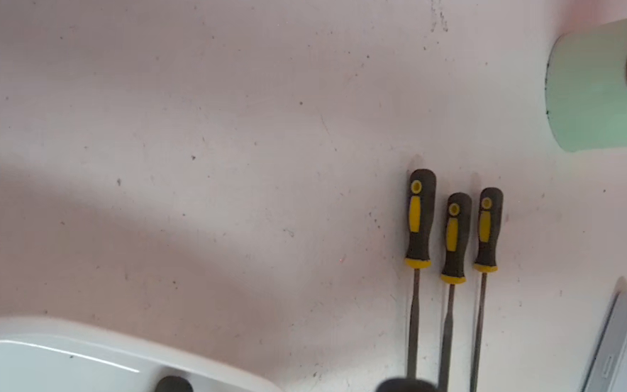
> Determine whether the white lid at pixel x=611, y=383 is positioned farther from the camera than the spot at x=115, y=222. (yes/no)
yes
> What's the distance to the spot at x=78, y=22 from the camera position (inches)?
~8.0 inches
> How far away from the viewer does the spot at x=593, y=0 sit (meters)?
~0.500 meters
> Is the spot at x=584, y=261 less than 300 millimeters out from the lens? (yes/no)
no
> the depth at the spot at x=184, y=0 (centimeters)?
~23.0 centimeters
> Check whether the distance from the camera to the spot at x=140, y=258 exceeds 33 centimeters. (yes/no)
no
